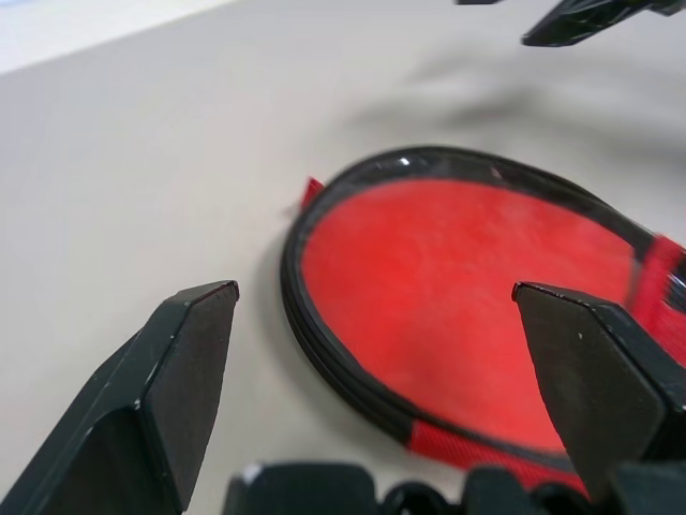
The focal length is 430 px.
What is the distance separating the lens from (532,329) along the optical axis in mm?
96

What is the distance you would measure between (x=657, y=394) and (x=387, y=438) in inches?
4.42

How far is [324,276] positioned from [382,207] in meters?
0.06

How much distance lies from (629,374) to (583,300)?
1.7 centimetres

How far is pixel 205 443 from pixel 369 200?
172 mm

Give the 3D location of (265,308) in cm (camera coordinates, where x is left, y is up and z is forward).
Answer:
(3.7, -2.3, 20.3)

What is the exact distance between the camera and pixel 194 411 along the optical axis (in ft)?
0.24

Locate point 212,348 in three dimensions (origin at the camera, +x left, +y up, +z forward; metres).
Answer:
(0.026, -0.018, 0.085)

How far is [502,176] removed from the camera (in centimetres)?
25.5

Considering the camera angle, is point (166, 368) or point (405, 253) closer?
point (166, 368)

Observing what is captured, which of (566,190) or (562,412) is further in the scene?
(566,190)

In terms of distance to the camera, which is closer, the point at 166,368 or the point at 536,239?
the point at 166,368

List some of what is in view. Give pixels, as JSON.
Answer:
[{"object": "case", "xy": [472, 323]}]

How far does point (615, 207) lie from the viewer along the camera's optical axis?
0.907 feet

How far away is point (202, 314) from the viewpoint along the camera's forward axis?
0.08m

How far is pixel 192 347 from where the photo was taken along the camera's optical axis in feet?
0.24

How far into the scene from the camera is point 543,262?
0.22 metres

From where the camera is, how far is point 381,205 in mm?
230
